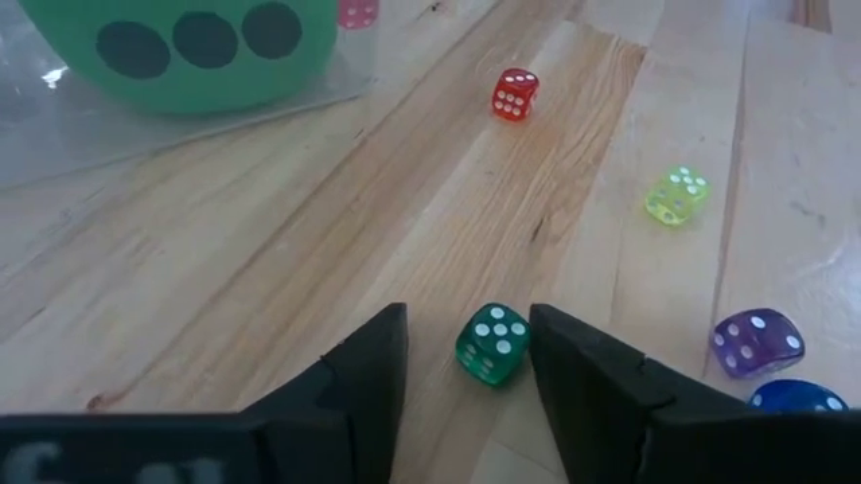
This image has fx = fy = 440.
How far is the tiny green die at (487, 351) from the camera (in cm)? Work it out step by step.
Real size ~ 1.7 cm
Opposite edges: (475, 375), (511, 310)
Apparent size = sqrt((511 - 475)**2 + (375 - 310)**2) = 74 px
Distance = focal length * real size / apparent size = 440 * 1.7 / 74 = 10.1 cm
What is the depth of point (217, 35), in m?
0.126
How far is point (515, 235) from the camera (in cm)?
13.3
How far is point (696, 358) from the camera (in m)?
0.114
